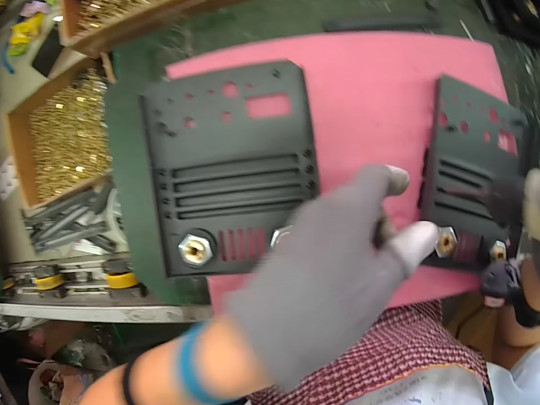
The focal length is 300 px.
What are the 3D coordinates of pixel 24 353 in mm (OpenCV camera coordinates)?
(-810, 508, 650)

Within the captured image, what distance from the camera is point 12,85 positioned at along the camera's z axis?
35.5 centimetres

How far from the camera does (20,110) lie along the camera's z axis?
31.3 cm

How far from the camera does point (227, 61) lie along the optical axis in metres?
0.265

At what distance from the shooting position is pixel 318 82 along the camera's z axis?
0.265 m

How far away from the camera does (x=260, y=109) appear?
260 millimetres

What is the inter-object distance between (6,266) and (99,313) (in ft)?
0.764

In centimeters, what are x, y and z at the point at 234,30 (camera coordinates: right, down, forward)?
(-2.7, -17.6, 26.6)

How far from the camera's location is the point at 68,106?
344mm

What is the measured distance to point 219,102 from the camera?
258mm

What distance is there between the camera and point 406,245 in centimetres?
14.5

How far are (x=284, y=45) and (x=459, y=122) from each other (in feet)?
0.620

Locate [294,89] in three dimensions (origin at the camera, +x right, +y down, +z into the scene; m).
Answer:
(0.025, -0.102, 0.256)

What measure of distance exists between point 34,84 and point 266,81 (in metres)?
0.396

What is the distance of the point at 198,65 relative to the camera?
267mm
